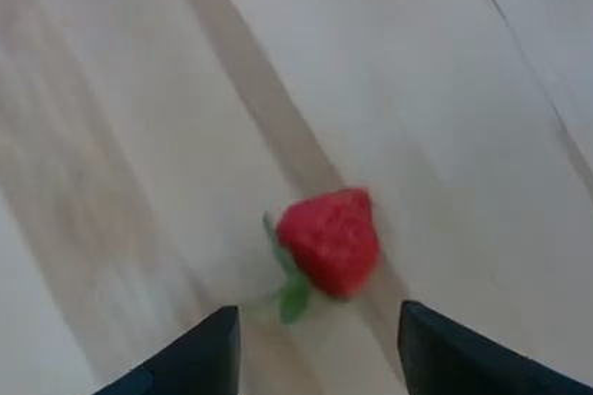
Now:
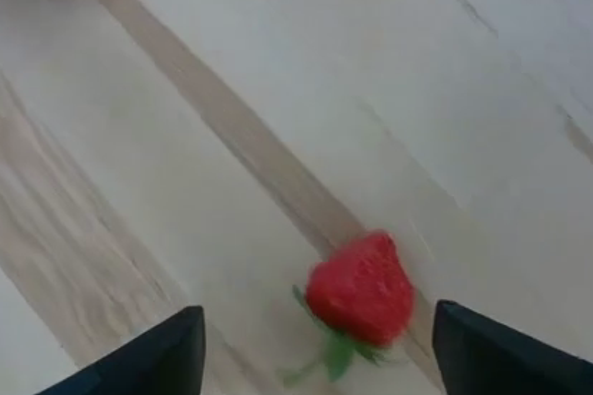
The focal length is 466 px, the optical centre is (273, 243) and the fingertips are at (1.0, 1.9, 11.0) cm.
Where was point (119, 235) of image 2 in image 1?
[103, 141]
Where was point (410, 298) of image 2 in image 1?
[374, 254]
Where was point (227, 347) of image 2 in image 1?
[183, 265]
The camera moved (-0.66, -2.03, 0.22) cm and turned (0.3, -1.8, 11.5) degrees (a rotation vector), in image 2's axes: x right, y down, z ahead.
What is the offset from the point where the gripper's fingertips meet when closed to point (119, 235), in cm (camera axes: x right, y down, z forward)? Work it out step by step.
In image 1: (103, 141)
Lens distortion: small
Without the rotation = (103, 141) rotated by (-0.3, 1.8, -11.5) degrees = (103, 179)
Parallax in y = 179 - 235 = -56 px
Pixels from centre = 179 - 243 = -64 px
Depth = (focal length * move down - pixels from centre * move ahead) / parallax = (466 * (-2.03) - (-64) * 0.22) / (-56) = (-945.98 - (-14.08)) / (-56) = -931.9 / (-56) = 16.6 cm
Right of the camera = (x - centre x) * depth / focal length = (119 - 273) * 16.6 / 466 = -5.5 cm
Down from the camera = (y - centre y) * depth / focal length = (235 - 243) * 16.6 / 466 = -0.3 cm
Offset = (right, down, depth) - fingertips = (-5.5, -0.3, 16.6) - (1.0, 1.9, 11.0) = (-6.5, -2.2, 5.6) cm
Between the fingers? no
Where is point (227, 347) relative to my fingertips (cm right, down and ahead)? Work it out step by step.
In image 1: (183, 265)
Lens distortion: small
Without the rotation = (183, 265) rotated by (-0.3, 1.8, -11.5) degrees = (204, 283)
Parallax in y = 283 - 347 = -64 px
Pixels from centre = 283 - 243 = 40 px
Depth = (focal length * move down - pixels from centre * move ahead) / parallax = (466 * (-2.03) - 40 * 0.22) / (-64) = (-945.98 - 8.8) / (-64) = -954.78 / (-64) = 14.9 cm
Right of the camera = (x - centre x) * depth / focal length = (227 - 273) * 14.9 / 466 = -1.5 cm
Down from the camera = (y - centre y) * depth / focal length = (347 - 243) * 14.9 / 466 = 3.3 cm
Offset = (right, down, depth) - fingertips = (-1.5, 3.3, 14.9) - (1.0, 1.9, 11.0) = (-2.5, 1.4, 3.9) cm
Between the fingers? no
